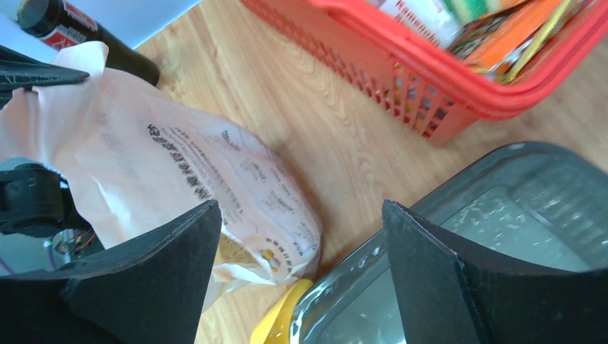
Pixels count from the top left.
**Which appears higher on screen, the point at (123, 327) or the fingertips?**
the fingertips

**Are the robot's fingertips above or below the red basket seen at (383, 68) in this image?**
below

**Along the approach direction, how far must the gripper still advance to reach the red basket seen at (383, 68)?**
roughly 6.1 inches

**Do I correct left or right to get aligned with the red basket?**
right

